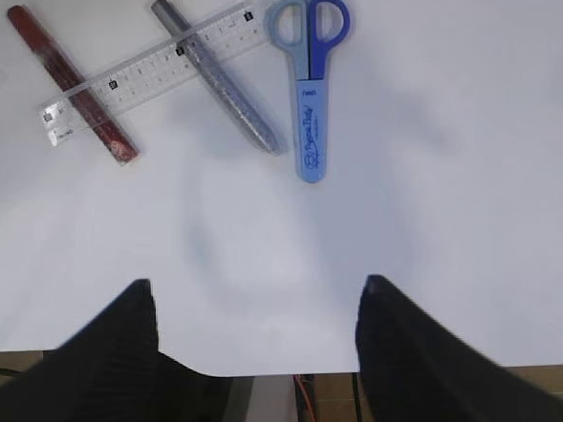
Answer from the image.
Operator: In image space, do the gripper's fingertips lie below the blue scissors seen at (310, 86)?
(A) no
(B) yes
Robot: B
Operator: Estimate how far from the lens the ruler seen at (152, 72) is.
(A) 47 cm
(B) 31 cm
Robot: B
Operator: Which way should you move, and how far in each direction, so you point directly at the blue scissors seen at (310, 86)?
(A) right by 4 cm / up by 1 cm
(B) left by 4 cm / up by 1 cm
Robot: A
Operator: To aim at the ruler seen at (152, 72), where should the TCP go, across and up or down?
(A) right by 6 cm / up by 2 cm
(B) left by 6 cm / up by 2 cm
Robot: B
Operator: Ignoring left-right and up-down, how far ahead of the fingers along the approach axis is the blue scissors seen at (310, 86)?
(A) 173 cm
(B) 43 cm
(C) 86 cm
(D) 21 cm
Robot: D
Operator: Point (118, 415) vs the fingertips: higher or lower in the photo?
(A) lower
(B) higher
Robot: A
